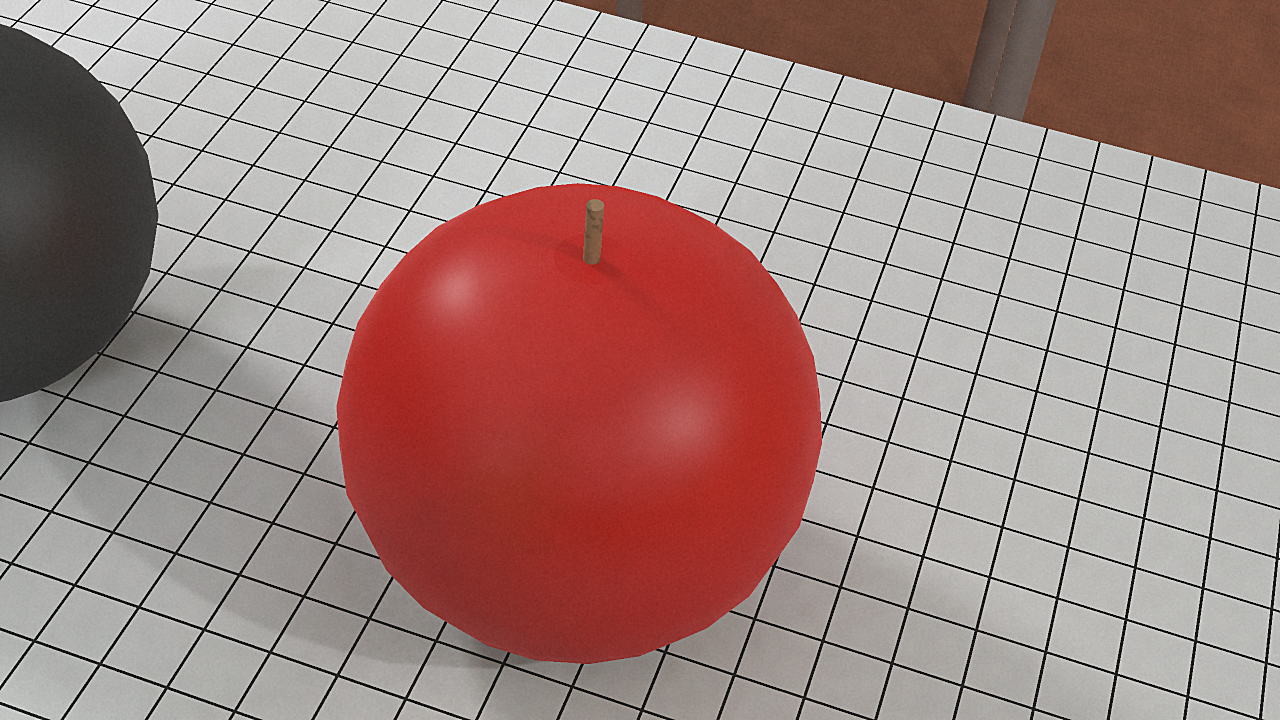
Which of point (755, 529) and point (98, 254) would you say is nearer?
point (755, 529)

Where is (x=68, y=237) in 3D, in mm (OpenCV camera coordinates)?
(-92, -20, 279)

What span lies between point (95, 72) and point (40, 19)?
2.5 centimetres

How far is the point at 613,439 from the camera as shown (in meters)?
0.24

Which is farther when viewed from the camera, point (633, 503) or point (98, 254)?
point (98, 254)

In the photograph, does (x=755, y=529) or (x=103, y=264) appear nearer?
(x=755, y=529)

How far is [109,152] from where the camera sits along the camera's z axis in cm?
28.7

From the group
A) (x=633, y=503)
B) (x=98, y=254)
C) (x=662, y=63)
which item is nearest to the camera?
(x=633, y=503)

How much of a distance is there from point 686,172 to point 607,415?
0.14 m

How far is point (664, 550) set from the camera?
0.24 m

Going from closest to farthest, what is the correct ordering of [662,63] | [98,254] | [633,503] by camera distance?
1. [633,503]
2. [98,254]
3. [662,63]

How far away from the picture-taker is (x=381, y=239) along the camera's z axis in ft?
1.15

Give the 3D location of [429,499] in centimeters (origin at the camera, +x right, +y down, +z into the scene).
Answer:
(-3.0, 2.0, 24.3)

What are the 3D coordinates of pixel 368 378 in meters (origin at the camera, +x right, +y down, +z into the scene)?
(-0.040, 0.003, 0.253)

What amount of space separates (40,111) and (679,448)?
12.1cm

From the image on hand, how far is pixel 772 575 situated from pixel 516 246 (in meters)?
0.08

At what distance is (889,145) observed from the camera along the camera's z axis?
0.38 m

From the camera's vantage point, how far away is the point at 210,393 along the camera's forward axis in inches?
12.56

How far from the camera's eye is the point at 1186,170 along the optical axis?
385 millimetres

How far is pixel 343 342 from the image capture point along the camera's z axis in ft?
1.08

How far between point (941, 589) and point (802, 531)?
0.03 meters

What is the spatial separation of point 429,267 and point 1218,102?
176.4cm

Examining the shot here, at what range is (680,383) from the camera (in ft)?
0.79
